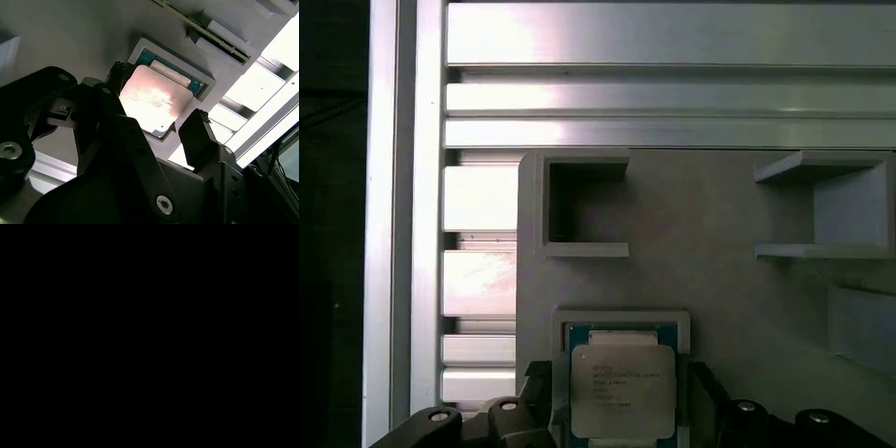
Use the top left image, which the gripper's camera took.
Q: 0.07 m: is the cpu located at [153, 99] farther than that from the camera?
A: yep
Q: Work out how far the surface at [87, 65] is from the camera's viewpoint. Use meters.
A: 0.150 m
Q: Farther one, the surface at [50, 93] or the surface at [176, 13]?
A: the surface at [176, 13]
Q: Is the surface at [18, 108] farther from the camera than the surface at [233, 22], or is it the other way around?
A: the surface at [233, 22]
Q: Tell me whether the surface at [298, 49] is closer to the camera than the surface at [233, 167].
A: nope
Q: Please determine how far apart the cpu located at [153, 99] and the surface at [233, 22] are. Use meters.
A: 0.068 m
